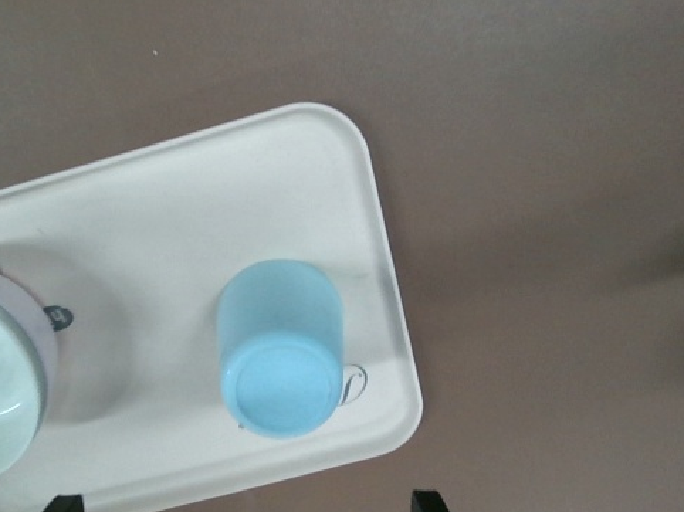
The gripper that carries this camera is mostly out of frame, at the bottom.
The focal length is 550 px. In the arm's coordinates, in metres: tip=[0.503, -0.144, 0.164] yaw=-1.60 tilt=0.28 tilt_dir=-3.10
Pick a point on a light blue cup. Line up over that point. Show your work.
Light blue cup: pixel (278, 307)
Spot straight below the gripper: (257, 366)
Offset right in the picture ≈ 0.011 m
Offset up in the picture ≈ 0.015 m
Picture right, in the arm's axes = (cos(yaw), sin(yaw)) = (cos(-1.60), sin(-1.60)) = (-0.029, -1.000)
Picture up, in the arm's axes = (-sin(yaw), cos(yaw)) = (1.000, -0.029)
Move = offset right * picture right + offset up * picture up = 0.011 * (-0.029, -1.000) + 0.015 * (1.000, -0.029) = (0.015, -0.011) m
Target = tip + move = (0.503, -0.144) + (0.015, -0.011) = (0.518, -0.155) m
Distance to move = sqrt(0.015^2 + (-0.011)^2) = 0.019 m
Already lined up (within 0.02 m)? 0.019 < 0.02, so yes
